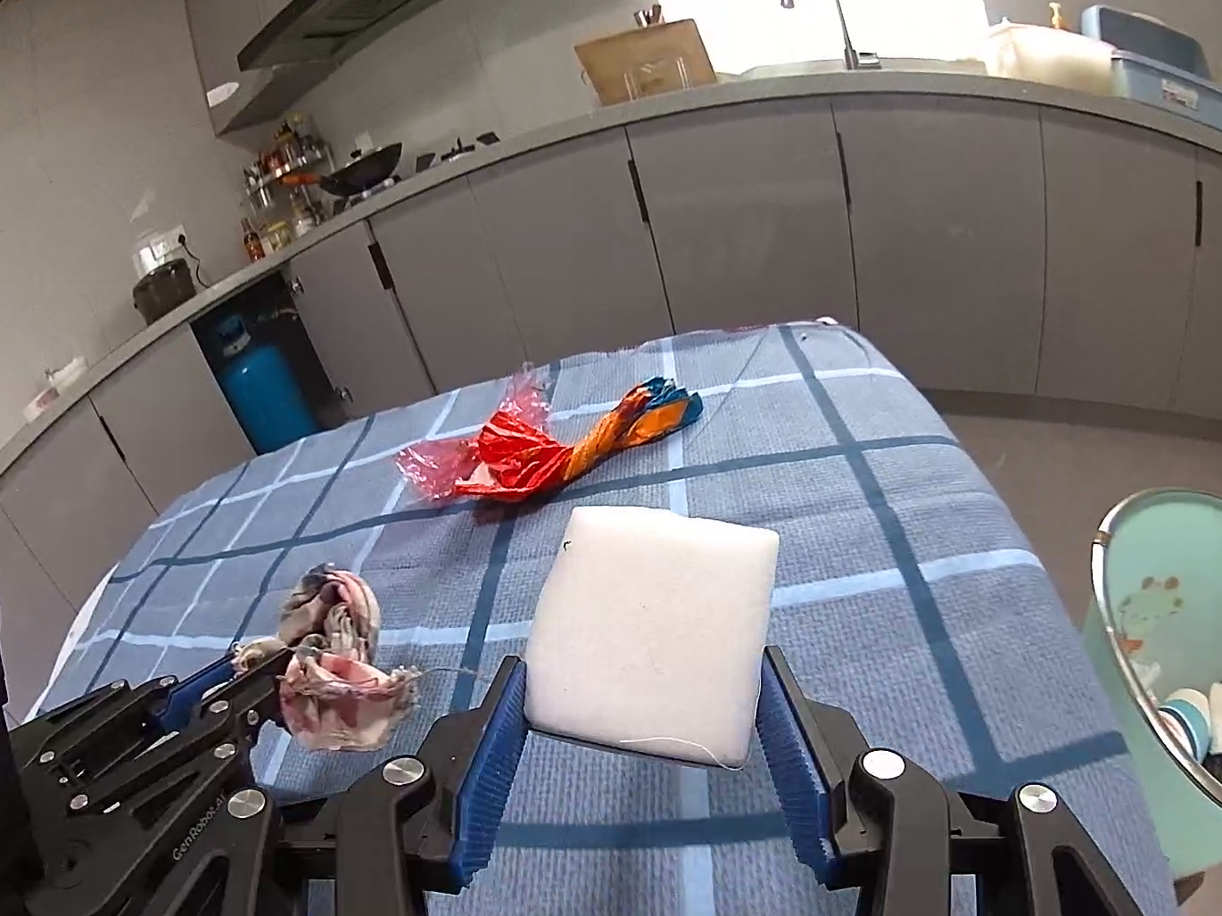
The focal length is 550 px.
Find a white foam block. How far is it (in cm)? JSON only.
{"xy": [654, 603], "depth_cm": 12.0}
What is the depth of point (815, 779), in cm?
7.5
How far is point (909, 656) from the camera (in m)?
0.20
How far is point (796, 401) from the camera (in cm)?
36.3
